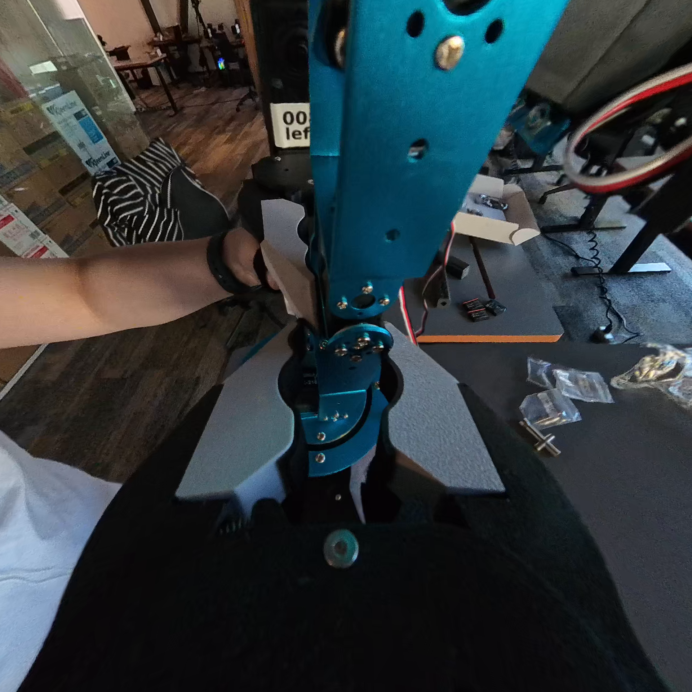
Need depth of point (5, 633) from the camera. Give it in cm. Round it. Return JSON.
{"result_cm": 26}
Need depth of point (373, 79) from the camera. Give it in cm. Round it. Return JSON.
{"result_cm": 5}
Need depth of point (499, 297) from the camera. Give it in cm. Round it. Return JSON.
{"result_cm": 95}
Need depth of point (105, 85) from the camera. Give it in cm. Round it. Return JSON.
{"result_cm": 256}
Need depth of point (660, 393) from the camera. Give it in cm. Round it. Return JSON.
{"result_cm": 34}
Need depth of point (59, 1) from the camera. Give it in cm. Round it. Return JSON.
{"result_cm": 220}
